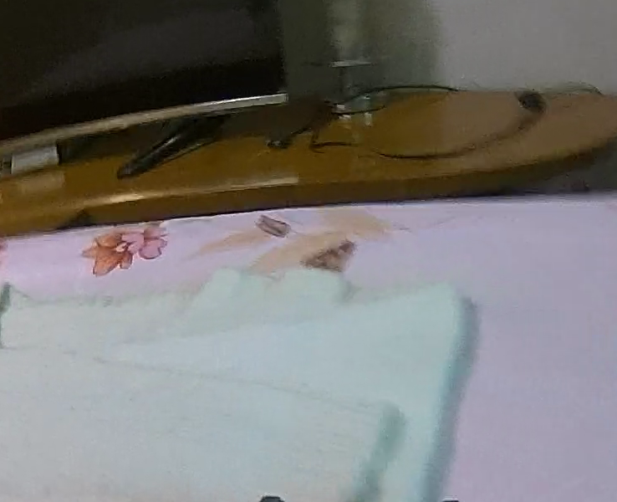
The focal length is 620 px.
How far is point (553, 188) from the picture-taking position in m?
0.803

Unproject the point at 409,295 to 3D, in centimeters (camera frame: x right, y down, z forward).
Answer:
(5.0, 2.2, 30.6)

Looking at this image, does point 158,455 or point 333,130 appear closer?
point 158,455

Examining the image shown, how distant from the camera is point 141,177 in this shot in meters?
0.832

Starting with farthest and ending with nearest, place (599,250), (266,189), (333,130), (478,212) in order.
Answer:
(333,130)
(266,189)
(478,212)
(599,250)

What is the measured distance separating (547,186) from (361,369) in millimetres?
615

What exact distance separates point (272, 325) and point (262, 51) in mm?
613

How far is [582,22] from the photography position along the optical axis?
3.080 feet

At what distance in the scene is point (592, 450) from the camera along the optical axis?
19.8 cm

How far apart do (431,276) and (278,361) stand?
97 mm

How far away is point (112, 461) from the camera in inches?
9.12

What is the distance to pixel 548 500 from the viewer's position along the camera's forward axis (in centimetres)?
18.2

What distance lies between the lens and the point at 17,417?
0.266 meters

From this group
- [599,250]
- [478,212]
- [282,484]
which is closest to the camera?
[282,484]

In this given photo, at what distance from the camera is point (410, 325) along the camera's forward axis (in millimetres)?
284

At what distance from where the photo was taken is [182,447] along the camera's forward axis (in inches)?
9.20

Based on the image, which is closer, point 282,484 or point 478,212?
point 282,484

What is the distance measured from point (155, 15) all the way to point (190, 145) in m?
0.201

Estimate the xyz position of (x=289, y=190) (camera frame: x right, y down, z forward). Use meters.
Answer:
(-0.022, -0.072, 0.734)

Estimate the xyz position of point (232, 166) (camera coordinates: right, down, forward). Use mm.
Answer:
(-101, -113, 816)

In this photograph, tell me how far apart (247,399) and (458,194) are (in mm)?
520

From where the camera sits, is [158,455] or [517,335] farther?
[517,335]

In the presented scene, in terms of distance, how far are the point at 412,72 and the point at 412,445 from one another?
92.4cm
